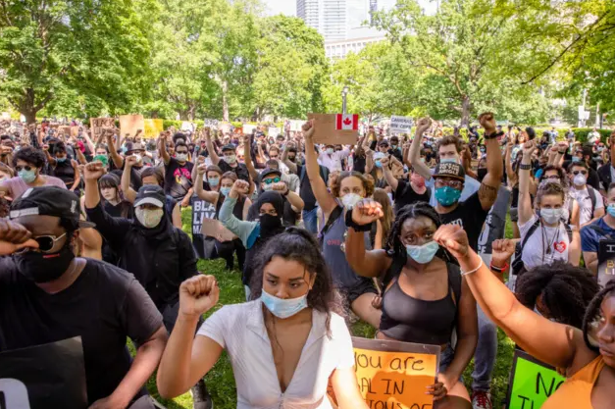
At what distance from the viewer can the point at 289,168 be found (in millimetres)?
10311

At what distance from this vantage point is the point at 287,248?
2562 mm

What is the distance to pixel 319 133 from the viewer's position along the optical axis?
7.68 meters

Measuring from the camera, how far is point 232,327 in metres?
2.40

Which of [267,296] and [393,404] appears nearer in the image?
[267,296]

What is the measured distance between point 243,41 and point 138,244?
1910 inches

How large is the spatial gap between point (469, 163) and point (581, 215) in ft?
5.32

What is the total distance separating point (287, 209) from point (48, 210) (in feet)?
15.4

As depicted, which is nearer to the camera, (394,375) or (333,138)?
(394,375)

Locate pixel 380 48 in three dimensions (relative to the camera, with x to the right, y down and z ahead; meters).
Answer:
(6.40, -13.76, 43.13)

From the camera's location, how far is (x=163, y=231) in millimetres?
4094

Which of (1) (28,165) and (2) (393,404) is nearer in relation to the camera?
(2) (393,404)

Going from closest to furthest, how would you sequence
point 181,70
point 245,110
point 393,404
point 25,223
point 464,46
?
point 25,223 → point 393,404 → point 464,46 → point 181,70 → point 245,110

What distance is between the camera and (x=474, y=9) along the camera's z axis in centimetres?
1132

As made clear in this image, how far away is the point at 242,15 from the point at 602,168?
4495cm

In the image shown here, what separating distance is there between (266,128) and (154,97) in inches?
595

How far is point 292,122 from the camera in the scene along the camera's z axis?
31.7 meters

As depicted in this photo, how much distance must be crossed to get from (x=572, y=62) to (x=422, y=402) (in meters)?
10.0

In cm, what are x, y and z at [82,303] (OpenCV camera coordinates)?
(-109, 48, 239)

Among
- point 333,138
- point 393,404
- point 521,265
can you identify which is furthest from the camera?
point 333,138

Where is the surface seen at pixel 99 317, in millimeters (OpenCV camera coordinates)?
(-1018, 552, 2401)

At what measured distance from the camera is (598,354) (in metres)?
2.08

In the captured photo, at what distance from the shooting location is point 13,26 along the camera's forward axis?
81.7ft
